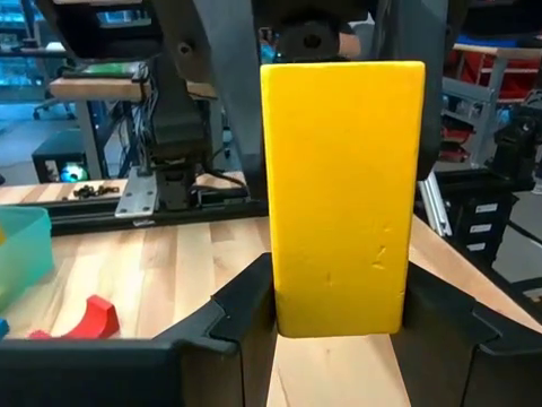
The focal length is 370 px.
Please verify whether the lens is less than 9 metres from the spot at pixel <11, 75>. Answer: yes
What's the spatial distance between the spot at pixel <267, 207> and the spot at pixel <306, 197>? Round it. Answer: ~0.48 metres
what depth is the spot at pixel <267, 207> at
Round it. Answer: ~0.56 metres
Find the depth of the spot at pixel <306, 197>. Round it. Answer: ~0.08 metres
From the spot at pixel <11, 75>, how far is the spot at pixel <499, 205>? Round it. Answer: ~4.34 metres
Distance from camera to the spot at pixel <113, 79> minus distance to the spot at pixel <235, 74>: what is it? Round it. Answer: ~1.53 metres
Is the spot at pixel <499, 205> nearer the camera than the spot at pixel <35, 287>, or is it the reverse? Answer: the spot at pixel <35, 287>
Measure how far the spot at pixel <235, 74> and the spot at pixel <113, 79> are from each other. Round it. Answer: ~1.74 metres
